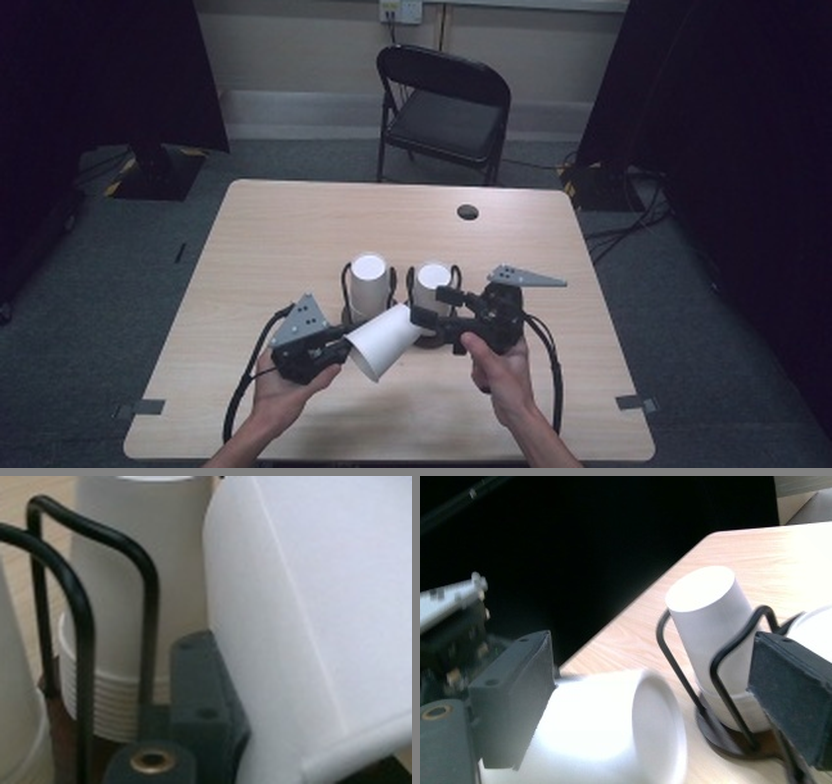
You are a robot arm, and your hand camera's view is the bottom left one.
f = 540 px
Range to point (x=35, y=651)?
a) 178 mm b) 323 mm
b
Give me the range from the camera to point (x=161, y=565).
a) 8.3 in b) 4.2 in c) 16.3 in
a
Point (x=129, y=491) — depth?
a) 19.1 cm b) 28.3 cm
a
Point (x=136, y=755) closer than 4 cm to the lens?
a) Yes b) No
b
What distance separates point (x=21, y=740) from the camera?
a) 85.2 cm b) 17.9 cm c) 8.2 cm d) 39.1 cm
b
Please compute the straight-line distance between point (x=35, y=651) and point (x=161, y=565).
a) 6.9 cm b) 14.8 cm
b
